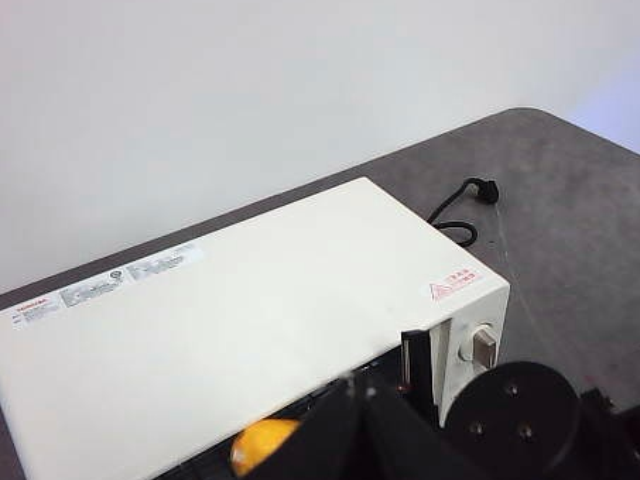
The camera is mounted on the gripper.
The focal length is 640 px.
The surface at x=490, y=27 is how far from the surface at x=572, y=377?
629 millimetres
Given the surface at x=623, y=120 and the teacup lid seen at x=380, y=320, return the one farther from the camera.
not in the image
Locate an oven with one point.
x=238, y=335
